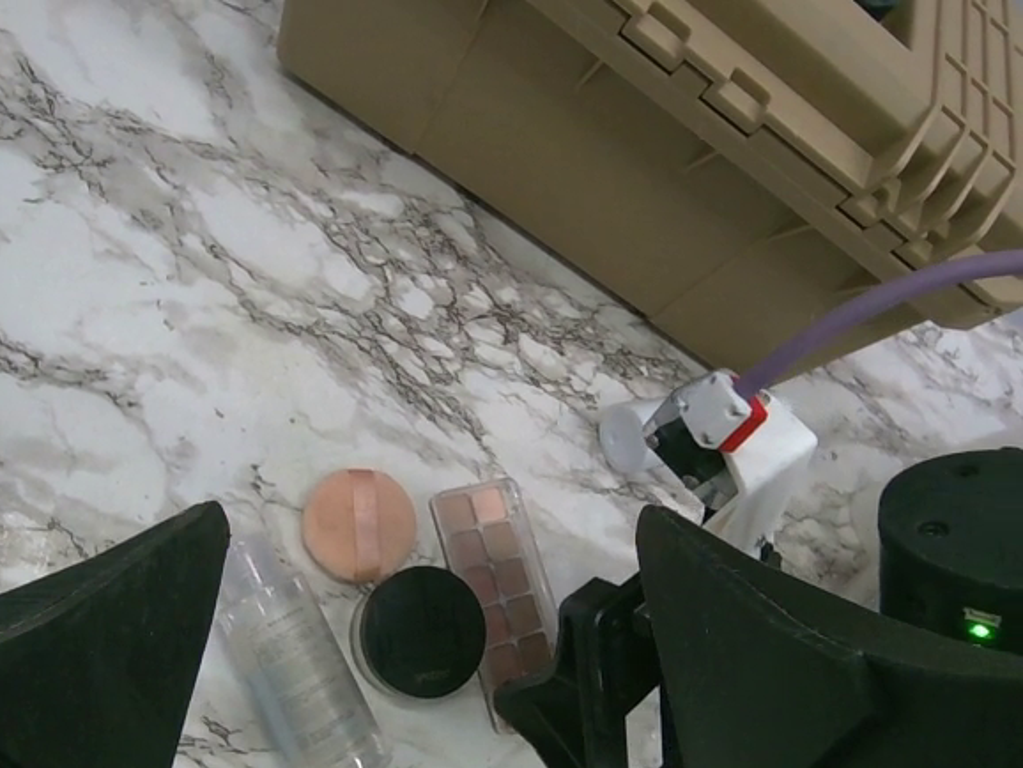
Estimate the distance from the camera to the black compact at 418,627. Use cm. Answer in a sentence.
Answer:
The camera sees the black compact at 418,627 at a depth of 33.1 cm.
Give me the depth of the eyeshadow palette at 482,521. Use cm. Answer in a sentence.
Answer:
The distance between the lens and the eyeshadow palette at 482,521 is 39.2 cm.
What's the black compact at 418,627's width (cm)? Answer in a sentence.
Answer:
The black compact at 418,627 is approximately 6.5 cm in width.
